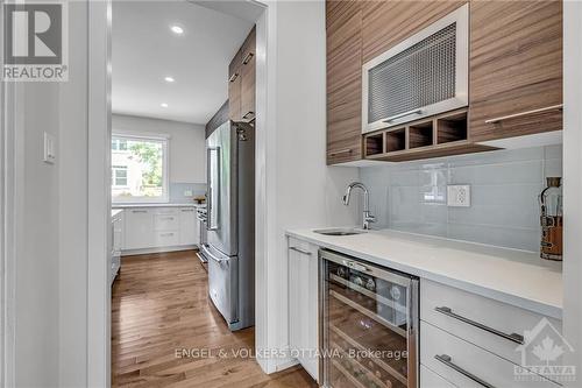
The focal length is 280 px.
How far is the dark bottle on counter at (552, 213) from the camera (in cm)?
105.4
